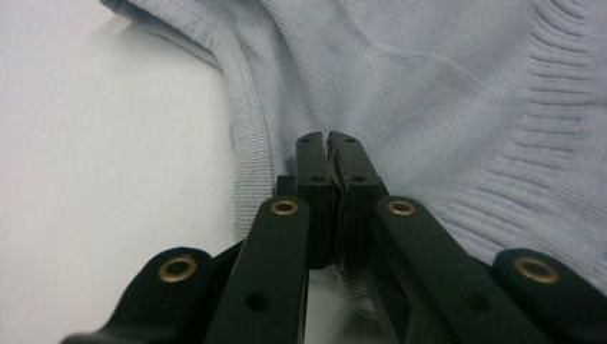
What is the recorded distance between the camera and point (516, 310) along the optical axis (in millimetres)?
48

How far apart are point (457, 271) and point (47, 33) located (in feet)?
0.778

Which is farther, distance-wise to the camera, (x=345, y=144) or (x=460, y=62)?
(x=460, y=62)

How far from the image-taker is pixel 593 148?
105mm

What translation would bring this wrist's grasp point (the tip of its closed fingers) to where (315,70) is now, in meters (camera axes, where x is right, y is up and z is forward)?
(0.000, 0.038, 0.022)

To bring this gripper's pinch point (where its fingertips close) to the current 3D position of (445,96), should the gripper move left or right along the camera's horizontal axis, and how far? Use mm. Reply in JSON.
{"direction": "right", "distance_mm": 54}

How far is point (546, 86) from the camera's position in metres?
0.128

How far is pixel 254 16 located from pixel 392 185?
0.110 metres

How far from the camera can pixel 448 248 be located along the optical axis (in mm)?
62

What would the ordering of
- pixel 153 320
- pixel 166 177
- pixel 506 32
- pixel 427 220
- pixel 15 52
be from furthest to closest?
1. pixel 15 52
2. pixel 506 32
3. pixel 166 177
4. pixel 427 220
5. pixel 153 320

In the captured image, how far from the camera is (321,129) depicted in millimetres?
119

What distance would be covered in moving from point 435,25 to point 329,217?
12.0 centimetres

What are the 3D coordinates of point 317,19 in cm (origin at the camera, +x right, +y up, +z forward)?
(0.6, 7.0, 14.3)

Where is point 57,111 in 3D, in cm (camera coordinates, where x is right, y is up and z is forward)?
(-11.8, 2.9, 14.8)

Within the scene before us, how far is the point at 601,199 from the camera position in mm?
97

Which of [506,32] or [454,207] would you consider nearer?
[454,207]

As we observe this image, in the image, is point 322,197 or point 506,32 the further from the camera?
point 506,32

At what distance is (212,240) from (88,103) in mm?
101

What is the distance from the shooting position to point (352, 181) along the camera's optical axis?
83 millimetres

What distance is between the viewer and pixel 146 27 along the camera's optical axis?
0.548ft

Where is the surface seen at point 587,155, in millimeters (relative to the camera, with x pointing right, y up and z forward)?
(96, 6, 105)

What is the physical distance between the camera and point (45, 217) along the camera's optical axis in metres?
0.121

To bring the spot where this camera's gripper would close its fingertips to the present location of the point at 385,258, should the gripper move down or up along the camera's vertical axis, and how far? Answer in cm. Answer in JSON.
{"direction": "down", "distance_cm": 2.5}

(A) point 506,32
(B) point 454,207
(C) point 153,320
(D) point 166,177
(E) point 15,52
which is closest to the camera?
(C) point 153,320

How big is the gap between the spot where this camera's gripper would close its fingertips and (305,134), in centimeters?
1.6

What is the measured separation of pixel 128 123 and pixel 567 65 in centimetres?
19.4

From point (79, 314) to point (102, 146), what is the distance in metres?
0.068
